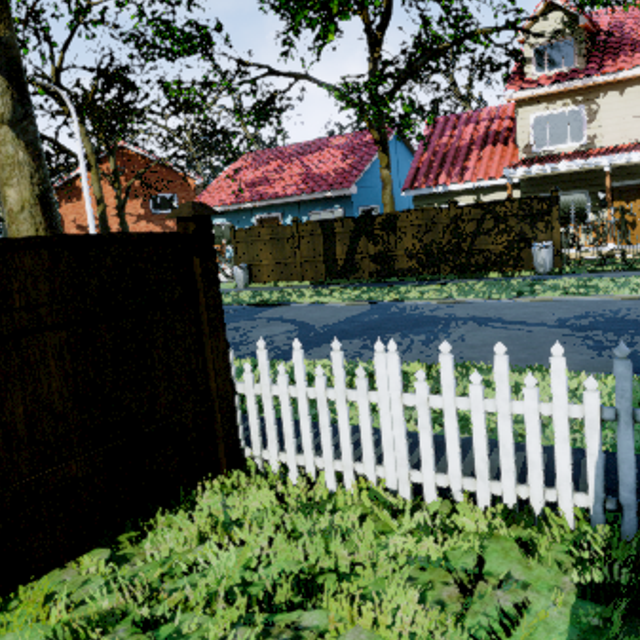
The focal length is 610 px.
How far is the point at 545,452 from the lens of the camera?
510 centimetres

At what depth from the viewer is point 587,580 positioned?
3.23 meters

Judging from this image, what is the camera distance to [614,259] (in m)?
19.0

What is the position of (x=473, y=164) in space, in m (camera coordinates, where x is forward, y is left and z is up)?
(24.73, -6.41, 6.48)

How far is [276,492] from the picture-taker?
4950 millimetres

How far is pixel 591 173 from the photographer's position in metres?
21.4

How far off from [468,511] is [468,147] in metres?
23.9

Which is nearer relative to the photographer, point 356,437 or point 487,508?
point 487,508

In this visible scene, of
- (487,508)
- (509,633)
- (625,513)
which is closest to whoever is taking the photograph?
(509,633)

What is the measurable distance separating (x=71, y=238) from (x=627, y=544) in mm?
4002

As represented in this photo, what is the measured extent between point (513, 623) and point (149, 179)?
43.3 metres

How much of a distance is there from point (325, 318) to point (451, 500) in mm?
11167

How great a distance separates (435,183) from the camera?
25367mm

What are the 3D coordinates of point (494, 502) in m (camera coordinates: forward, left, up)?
(4.35, -1.27, -1.31)

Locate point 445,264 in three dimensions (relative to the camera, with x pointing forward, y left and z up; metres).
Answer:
(21.00, -4.42, 1.95)

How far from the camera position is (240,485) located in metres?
4.77

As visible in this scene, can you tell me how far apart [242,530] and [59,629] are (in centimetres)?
128

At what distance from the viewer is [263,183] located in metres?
31.5

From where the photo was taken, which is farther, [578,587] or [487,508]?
[487,508]

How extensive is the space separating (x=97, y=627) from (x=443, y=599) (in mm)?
1839

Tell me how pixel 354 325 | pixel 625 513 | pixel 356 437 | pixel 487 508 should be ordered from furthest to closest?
pixel 354 325 → pixel 356 437 → pixel 487 508 → pixel 625 513

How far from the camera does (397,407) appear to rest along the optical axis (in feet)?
14.4

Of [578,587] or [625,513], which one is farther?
[625,513]
